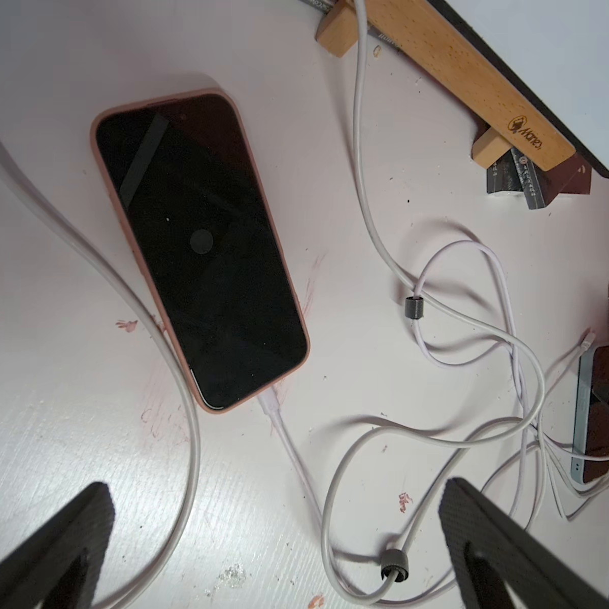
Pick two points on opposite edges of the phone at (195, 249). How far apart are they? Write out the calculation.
Real size: about 7.4 cm
Endpoints: (141, 269), (272, 222)
Size in the image = sqrt((272 - 141)^2 + (269 - 222)^2) = 139 px
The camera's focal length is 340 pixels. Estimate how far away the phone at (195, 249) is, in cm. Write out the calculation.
Depth = focal length * real size / size in the image = 340 * 7.4 / 139 = 18.1 cm
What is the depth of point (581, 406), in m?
0.383
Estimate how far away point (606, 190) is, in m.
0.389
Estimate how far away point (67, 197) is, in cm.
15.8
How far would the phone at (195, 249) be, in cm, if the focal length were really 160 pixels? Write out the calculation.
Depth = focal length * real size / size in the image = 160 * 7.4 / 139 = 8.5 cm
